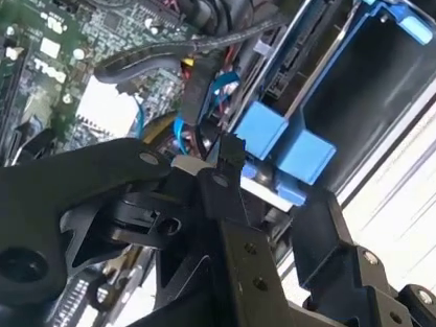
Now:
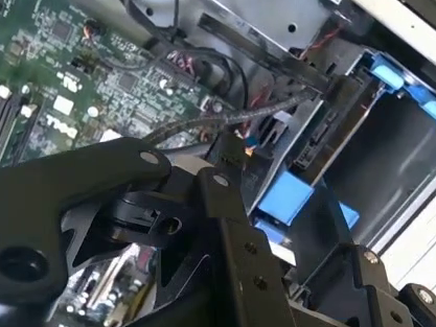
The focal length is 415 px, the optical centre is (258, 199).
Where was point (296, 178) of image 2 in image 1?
[268, 109]
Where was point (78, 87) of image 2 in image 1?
[63, 28]
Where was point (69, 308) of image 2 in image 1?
hidden
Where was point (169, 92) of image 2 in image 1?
[155, 31]
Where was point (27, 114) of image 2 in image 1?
[13, 56]
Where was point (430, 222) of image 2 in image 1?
[434, 172]
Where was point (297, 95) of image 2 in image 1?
[270, 19]
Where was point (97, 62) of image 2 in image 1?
[80, 0]
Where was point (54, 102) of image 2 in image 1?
[41, 45]
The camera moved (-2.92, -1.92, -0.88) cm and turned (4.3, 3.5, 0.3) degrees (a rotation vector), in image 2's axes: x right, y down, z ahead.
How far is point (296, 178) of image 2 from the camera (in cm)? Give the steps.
Same point in image 1: (268, 109)
Lens distortion: small
Corrected for the turn = (268, 109) rotated by (-4.3, -3.5, -0.3) degrees = (242, 141)
Parallax in x = 242 - 296 = -54 px
Pixels from centre = 242 - 258 = -16 px
Depth = (focal length * move right - pixels from centre * move ahead) / parallax = (415 * (-2.92) - (-16) * (-0.88)) / (-54) = (-1211.8 - 14.08) / (-54) = -1225.88 / (-54) = 22.7 cm
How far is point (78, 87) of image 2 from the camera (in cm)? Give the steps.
Same point in image 1: (63, 28)
Lens distortion: small
Corrected for the turn = (63, 28) rotated by (-4.3, -3.5, -0.3) degrees = (36, 60)
Parallax in x = 36 - 78 = -42 px
Pixels from centre = 36 - 258 = -222 px
Depth = (focal length * move right - pixels from centre * move ahead) / parallax = (415 * (-2.92) - (-222) * (-0.88)) / (-42) = (-1211.8 - 195.36) / (-42) = -1407.16 / (-42) = 33.5 cm
